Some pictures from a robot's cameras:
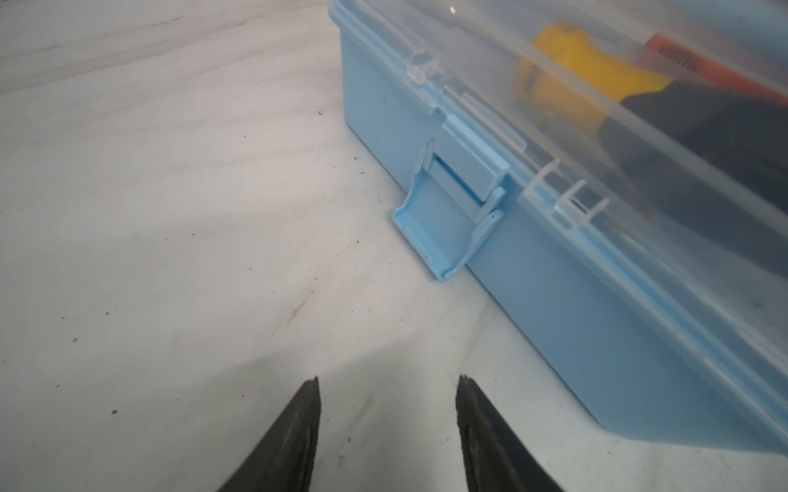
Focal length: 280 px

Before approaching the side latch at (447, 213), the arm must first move 3.1 cm to the right and 3.6 cm up.
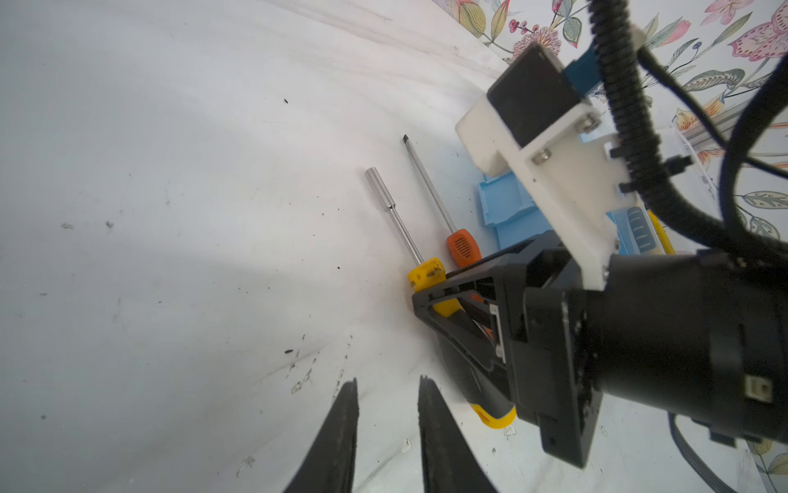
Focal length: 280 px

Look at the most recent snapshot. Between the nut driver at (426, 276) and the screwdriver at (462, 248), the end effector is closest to the nut driver.
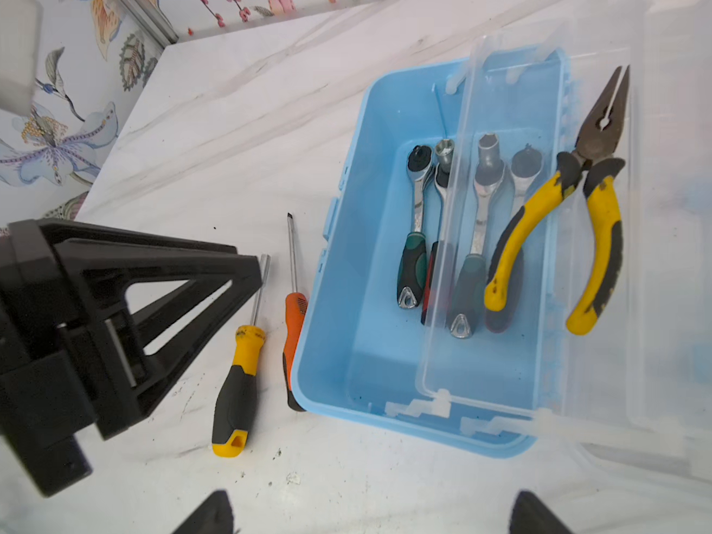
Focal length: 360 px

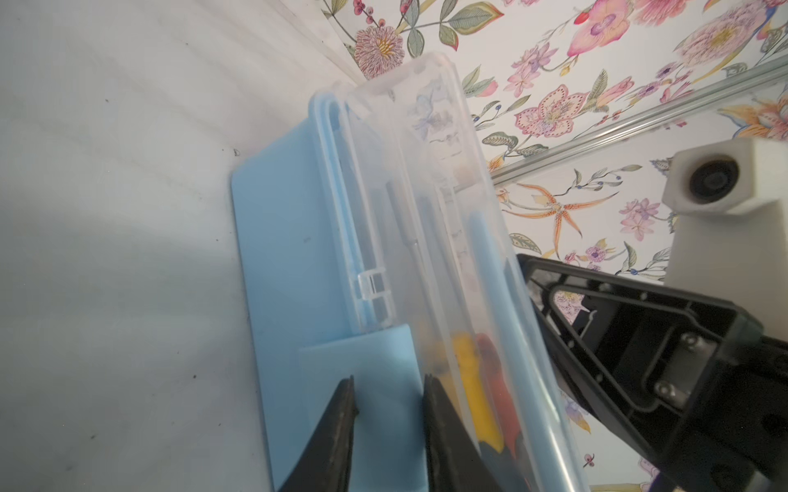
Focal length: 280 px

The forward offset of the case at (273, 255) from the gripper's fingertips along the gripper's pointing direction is 5.7 cm.
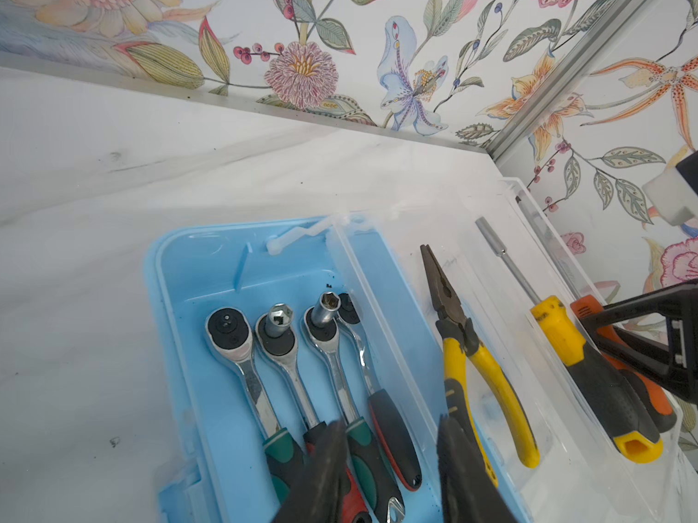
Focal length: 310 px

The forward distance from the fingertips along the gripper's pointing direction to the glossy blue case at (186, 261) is 10.7 cm.
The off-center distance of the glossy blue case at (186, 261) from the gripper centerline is 12.3 cm to the left.
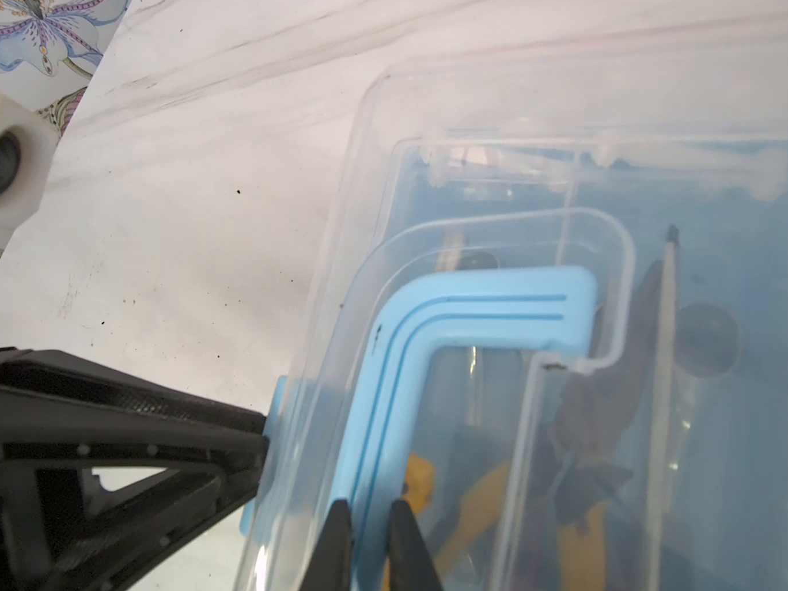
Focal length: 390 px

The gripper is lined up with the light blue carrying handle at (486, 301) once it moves 3.2 cm to the right and 4.4 cm up.
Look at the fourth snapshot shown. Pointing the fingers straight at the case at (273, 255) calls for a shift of 5.6 cm to the left and 2.0 cm up.
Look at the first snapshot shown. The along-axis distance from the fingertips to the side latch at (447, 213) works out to 6.9 cm.
